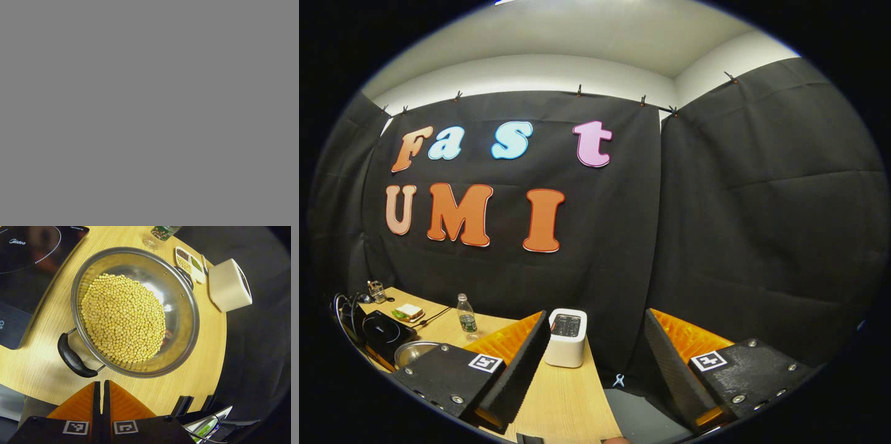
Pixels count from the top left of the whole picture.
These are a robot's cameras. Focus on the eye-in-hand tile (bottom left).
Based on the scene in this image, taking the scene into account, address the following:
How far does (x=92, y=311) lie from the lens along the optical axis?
0.201m

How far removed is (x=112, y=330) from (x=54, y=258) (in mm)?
168

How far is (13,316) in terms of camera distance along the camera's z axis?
0.108 meters

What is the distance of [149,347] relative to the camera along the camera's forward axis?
0.255m

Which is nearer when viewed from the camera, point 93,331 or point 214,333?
point 93,331

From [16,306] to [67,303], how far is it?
8.7 centimetres

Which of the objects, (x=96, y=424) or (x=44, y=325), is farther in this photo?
(x=44, y=325)

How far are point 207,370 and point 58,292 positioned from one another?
1.414 ft

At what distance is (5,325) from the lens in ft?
0.330

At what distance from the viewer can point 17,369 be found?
0.133 meters

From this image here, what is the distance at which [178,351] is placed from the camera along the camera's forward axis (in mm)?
243

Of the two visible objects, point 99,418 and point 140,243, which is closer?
point 99,418

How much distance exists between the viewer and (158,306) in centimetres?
28.0

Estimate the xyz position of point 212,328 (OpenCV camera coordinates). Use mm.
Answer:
(217, -18, 404)

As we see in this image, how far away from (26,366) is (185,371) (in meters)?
0.328

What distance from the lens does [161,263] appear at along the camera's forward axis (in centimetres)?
24.1

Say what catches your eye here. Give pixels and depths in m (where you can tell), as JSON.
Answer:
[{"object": "divided dish", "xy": [189, 263], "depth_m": 0.378}, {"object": "table", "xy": [39, 374], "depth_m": 0.154}, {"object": "induction cooktop", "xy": [14, 266], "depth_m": 0.107}, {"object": "pot", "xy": [184, 340], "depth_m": 0.251}, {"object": "water bottle", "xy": [166, 229]}]

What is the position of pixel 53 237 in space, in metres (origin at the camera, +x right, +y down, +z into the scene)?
(-0.150, -0.209, 0.149)
